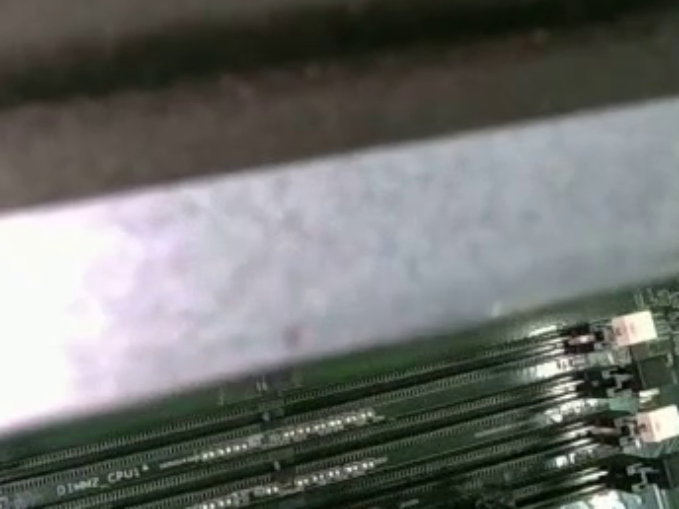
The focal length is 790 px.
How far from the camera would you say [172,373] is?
25 mm

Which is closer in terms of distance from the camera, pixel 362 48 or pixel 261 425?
pixel 362 48

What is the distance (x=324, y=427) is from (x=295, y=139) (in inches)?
5.91

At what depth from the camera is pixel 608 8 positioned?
28mm

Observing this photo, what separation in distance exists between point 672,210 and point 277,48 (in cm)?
1.5

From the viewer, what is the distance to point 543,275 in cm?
2.6

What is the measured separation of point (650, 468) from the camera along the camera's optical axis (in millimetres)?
161

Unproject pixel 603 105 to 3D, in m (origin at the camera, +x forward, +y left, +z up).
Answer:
(0.027, -0.010, 0.005)

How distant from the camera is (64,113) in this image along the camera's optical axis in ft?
0.085

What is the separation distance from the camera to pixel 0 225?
0.99 inches

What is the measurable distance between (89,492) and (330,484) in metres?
0.049

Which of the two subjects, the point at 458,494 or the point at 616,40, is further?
the point at 458,494

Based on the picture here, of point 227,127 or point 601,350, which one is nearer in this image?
point 227,127

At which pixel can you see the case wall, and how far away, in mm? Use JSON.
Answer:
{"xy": [379, 46], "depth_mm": 27}

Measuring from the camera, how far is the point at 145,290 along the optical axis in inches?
1.00

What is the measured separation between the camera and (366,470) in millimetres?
170

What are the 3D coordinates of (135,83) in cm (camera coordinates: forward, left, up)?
(2.6, 0.7, 0.6)
